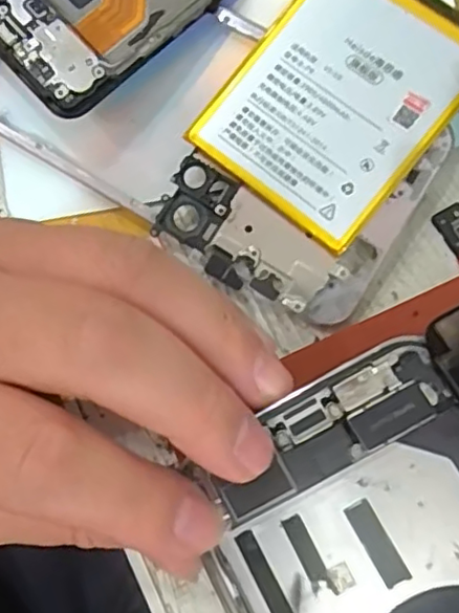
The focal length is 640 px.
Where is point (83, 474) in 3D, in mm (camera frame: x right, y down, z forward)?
(-31, 35, 137)

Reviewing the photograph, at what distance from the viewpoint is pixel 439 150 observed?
0.197 metres

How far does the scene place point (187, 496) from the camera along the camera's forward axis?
0.156 m

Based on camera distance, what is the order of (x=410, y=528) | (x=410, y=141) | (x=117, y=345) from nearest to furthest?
(x=117, y=345) → (x=410, y=528) → (x=410, y=141)

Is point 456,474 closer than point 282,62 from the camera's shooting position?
Yes

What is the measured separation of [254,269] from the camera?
0.201m

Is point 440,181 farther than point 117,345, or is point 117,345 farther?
point 440,181

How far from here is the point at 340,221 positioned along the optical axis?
19.5cm

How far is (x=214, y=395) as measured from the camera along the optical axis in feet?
0.480

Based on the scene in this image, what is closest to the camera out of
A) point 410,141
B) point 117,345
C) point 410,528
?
point 117,345

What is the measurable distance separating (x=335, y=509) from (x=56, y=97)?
0.140 meters

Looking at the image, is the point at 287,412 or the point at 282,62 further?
the point at 282,62

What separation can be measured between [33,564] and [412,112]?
0.333 m

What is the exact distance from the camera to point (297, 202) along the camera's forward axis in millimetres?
195

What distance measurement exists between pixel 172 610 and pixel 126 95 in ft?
0.534

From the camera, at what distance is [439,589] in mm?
164

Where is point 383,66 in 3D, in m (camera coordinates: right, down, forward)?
(0.046, -0.073, 0.193)

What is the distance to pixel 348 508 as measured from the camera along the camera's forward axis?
0.549 ft

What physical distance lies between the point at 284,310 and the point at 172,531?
0.262 feet

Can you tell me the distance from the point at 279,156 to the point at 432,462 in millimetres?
94

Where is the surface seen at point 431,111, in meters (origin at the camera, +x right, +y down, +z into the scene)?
(0.059, -0.058, 0.192)

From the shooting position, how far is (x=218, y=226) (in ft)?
0.660

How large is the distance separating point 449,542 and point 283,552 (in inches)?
1.53
